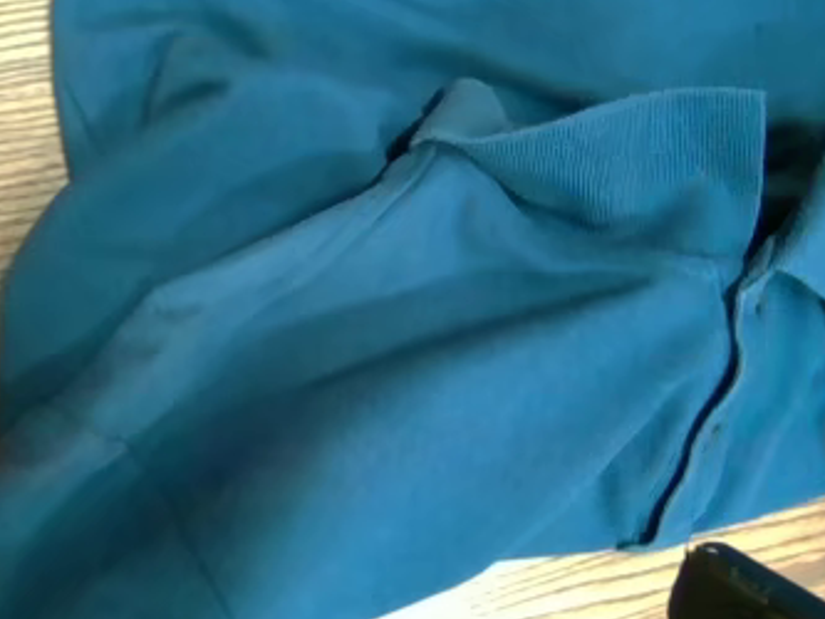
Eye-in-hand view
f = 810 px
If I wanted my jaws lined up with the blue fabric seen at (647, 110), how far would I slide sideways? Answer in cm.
10.1 to the right

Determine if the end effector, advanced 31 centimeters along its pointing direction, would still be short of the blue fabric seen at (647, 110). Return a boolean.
false

